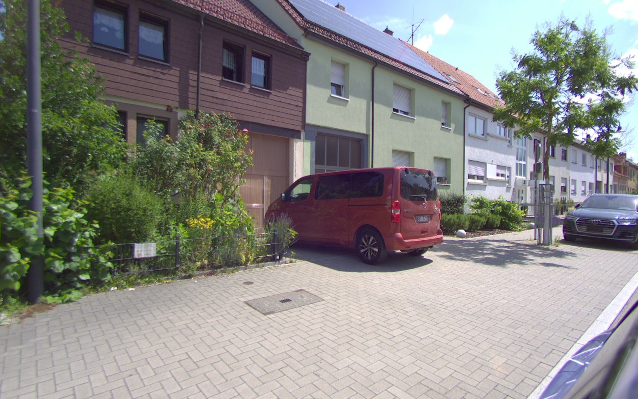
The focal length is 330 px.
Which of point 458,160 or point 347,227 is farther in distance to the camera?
point 458,160

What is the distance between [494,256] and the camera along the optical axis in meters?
7.63

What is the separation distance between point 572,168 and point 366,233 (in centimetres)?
3475

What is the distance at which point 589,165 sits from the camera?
118 ft

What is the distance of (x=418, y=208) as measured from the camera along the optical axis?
642 centimetres

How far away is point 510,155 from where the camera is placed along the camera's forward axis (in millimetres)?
22846

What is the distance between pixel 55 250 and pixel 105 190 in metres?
1.10

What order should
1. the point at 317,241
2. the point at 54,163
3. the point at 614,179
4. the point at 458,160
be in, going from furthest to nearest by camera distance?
1. the point at 614,179
2. the point at 458,160
3. the point at 317,241
4. the point at 54,163

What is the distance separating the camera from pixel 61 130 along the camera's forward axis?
5.52 meters

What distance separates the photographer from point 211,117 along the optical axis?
8834 mm

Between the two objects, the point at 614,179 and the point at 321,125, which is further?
the point at 614,179

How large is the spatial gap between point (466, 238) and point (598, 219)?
12.7 ft

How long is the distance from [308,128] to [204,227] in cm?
701

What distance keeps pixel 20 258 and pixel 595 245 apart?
43.4ft

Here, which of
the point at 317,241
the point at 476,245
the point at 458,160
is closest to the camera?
the point at 317,241

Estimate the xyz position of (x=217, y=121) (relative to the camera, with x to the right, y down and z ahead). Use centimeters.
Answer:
(-259, -191, 881)

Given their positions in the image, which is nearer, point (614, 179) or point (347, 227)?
point (347, 227)

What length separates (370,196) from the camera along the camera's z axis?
21.6ft

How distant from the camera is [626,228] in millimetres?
9562

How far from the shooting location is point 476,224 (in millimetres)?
12667

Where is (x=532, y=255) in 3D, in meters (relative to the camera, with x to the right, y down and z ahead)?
(5.22, 1.39, 7.91)

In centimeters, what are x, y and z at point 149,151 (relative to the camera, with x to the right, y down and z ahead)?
(-305, -79, 608)

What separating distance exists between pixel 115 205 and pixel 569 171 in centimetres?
3796
